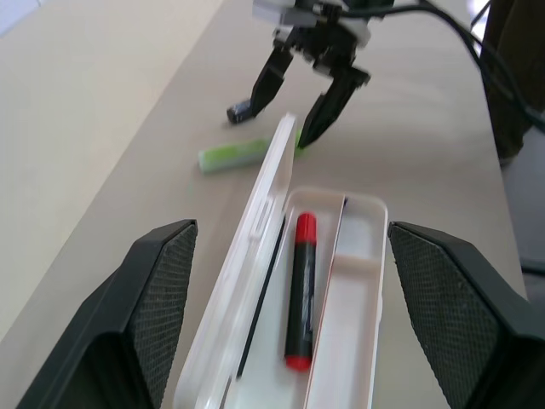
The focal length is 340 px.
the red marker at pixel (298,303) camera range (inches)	9
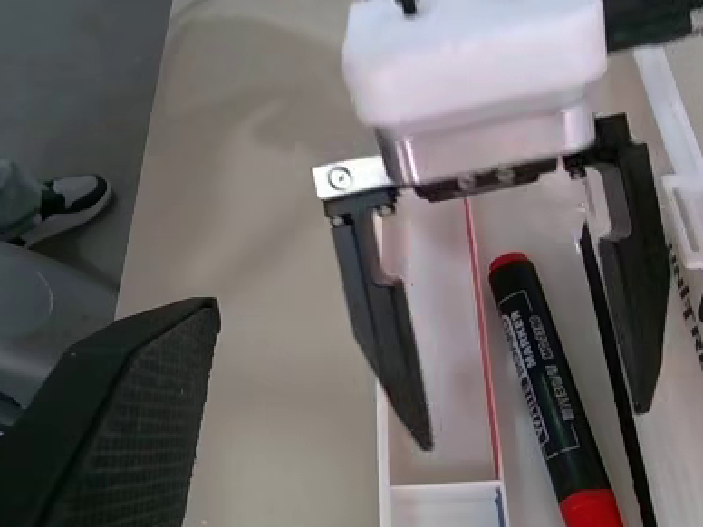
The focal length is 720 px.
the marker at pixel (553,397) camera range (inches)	10
